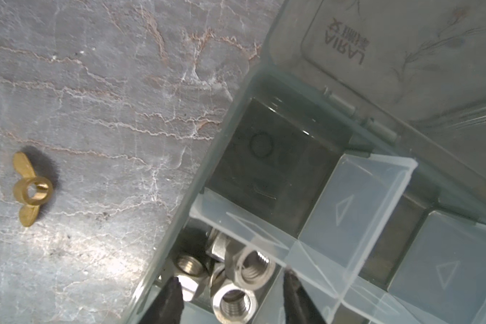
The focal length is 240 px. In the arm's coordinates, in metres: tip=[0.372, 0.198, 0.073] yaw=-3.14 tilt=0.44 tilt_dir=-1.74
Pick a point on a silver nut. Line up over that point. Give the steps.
Silver nut: pixel (249, 267)
Where the gripper would land: (230, 256)
Gap right in the picture ≈ 0.011 m
Gap up in the picture ≈ -0.008 m
Picture right, in the arm's axes = (cos(yaw), sin(yaw)) = (cos(-3.14), sin(-3.14)) = (-1.000, -0.002)
Picture up, in the arm's axes = (-sin(yaw), cos(yaw)) = (0.002, -1.000)
Move = gap right · picture right + gap up · picture up = 0.011 · (-1.000, -0.002) + (-0.008) · (0.002, -1.000) = (-0.011, 0.008) m
Goal = tip + move = (0.372, 0.198) + (-0.011, 0.008) = (0.361, 0.206) m
Length of the move = √((-0.011)² + 0.008²) = 0.014 m
Lined up before moving (within 0.02 m)? 0.014 < 0.02, so yes
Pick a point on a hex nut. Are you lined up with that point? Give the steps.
Hex nut: pixel (189, 269)
Where the gripper would land: (230, 256)
Gap right in the picture ≈ -0.022 m
Gap up in the picture ≈ -0.012 m
Picture right, in the arm's axes = (cos(yaw), sin(yaw)) = (cos(-3.14), sin(-3.14)) = (-1.000, -0.002)
Picture up, in the arm's axes = (-sin(yaw), cos(yaw)) = (0.002, -1.000)
Move = gap right · picture right + gap up · picture up = -0.022 · (-1.000, -0.002) + (-0.012) · (0.002, -1.000) = (0.022, 0.012) m
Goal = tip + move = (0.372, 0.198) + (0.022, 0.012) = (0.394, 0.210) m
Length of the move = √(0.022² + 0.012²) = 0.025 m
Lined up (within 0.02 m)? 0.025 ≥ 0.02, so no
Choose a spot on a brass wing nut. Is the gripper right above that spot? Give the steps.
Brass wing nut: pixel (33, 189)
Where the gripper would land: (230, 256)
Gap right in the picture ≈ -0.112 m
Gap up in the picture ≈ 0.030 m
Picture right, in the arm's axes = (cos(yaw), sin(yaw)) = (cos(-3.14), sin(-3.14)) = (-1.000, -0.002)
Picture up, in the arm's axes = (-sin(yaw), cos(yaw)) = (0.002, -1.000)
Move = gap right · picture right + gap up · picture up = -0.112 · (-1.000, -0.002) + 0.030 · (0.002, -1.000) = (0.112, -0.030) m
Goal = tip + move = (0.372, 0.198) + (0.112, -0.030) = (0.484, 0.168) m
Length of the move = √(0.112² + (-0.030)²) = 0.116 m
Lined up (within 0.02 m)? 0.116 ≥ 0.02, so no
